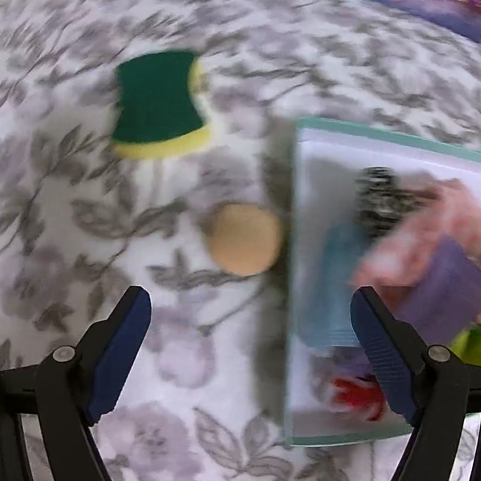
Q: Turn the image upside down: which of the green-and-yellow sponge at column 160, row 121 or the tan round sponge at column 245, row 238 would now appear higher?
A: The tan round sponge
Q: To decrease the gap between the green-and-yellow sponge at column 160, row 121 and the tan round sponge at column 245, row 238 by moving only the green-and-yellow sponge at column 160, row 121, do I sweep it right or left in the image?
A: Right
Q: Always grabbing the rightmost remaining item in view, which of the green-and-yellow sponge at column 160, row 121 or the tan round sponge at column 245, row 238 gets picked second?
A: The green-and-yellow sponge
